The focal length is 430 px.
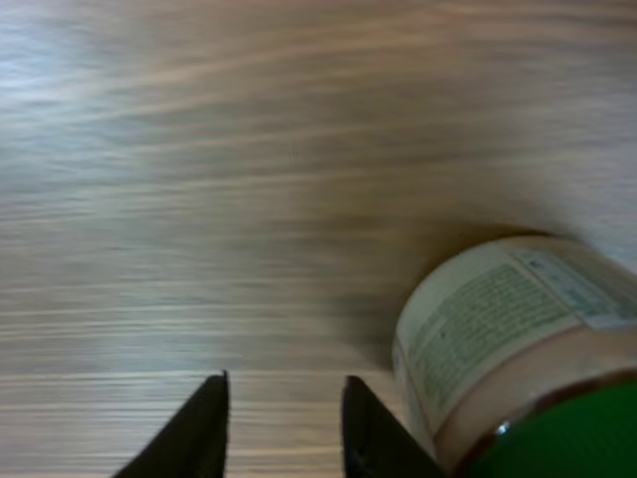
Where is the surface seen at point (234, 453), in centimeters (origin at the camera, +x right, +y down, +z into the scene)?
(-3.0, 7.7, 15.3)

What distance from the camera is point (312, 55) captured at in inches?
4.27

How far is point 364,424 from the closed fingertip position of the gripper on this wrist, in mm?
27

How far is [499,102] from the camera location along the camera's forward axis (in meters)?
0.111

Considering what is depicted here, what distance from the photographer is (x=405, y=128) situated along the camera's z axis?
114 millimetres

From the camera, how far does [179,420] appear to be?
0.069 m

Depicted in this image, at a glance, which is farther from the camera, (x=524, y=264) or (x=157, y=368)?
(x=157, y=368)

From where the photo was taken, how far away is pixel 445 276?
118mm

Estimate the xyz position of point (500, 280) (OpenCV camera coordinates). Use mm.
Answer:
(43, 10, 104)

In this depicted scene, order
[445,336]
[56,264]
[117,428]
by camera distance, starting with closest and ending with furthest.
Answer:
[445,336] → [56,264] → [117,428]

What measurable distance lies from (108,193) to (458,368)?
10.4 cm

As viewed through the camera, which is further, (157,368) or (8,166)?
(157,368)

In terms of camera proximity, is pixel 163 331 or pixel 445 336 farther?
pixel 163 331

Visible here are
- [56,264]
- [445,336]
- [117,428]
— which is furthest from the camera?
[117,428]

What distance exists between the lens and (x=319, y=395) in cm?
14.3

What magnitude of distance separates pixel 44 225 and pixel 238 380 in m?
0.079

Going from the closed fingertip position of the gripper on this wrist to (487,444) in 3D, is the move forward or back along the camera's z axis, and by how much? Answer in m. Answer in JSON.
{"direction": "back", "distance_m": 0.019}

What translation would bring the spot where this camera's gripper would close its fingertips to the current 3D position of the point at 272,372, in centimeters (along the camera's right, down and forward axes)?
(-0.7, 0.9, 4.6)

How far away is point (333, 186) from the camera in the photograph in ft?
0.392

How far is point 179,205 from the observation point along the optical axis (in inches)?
4.83

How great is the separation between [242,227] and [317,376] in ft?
0.180

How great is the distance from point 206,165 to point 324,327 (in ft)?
0.198

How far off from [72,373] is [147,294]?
0.149 feet

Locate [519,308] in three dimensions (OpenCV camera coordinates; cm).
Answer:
(4.2, 1.5, 9.3)

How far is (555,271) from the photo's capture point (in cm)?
10.2

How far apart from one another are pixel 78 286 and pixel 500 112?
133mm

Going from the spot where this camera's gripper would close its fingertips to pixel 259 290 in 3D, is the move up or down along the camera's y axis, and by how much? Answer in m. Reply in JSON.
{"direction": "up", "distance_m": 0.019}
